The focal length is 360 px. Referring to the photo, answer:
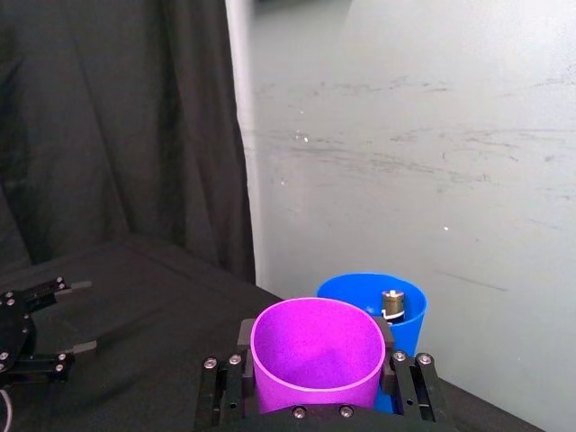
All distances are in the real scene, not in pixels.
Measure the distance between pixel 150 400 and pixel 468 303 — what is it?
54.5cm

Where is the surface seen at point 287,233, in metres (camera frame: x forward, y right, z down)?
(0.930, 0.001, 0.045)

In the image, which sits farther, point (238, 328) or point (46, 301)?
point (238, 328)

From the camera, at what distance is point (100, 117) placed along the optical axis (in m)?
0.715

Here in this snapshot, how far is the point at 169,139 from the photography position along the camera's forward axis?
0.816 m

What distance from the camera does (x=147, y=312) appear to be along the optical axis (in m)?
0.525

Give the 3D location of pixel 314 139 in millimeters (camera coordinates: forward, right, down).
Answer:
(770, 60, -166)

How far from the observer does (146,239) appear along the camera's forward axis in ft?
2.580

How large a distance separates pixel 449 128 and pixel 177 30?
0.591 m

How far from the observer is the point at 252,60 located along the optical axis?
32.51 inches

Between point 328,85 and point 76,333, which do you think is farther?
point 328,85

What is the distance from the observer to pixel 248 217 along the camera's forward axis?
3.076ft

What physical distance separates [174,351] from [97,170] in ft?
1.561

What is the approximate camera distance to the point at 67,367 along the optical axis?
0.305 metres

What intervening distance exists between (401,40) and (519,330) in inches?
20.58

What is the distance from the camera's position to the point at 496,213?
560 millimetres

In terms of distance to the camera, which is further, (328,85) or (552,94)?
(328,85)

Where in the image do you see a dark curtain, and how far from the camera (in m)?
(107,135), 0.732 m
